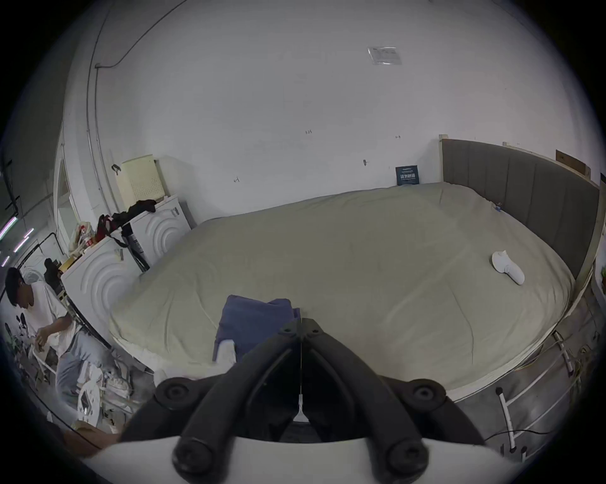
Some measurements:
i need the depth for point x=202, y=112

Point x=202, y=112 sits about 1.06 m away.

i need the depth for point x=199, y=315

Point x=199, y=315 sits about 0.46 m away.

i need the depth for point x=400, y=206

Point x=400, y=206 sits about 0.77 m away.

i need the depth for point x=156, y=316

Point x=156, y=316 sits about 0.48 m away.

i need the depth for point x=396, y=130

Point x=396, y=130 sits about 0.98 m away.

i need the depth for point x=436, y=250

Point x=436, y=250 sits about 0.46 m away.

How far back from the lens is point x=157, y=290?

Looks like 0.63 m.

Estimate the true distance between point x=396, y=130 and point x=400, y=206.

It comes to 0.66 m.

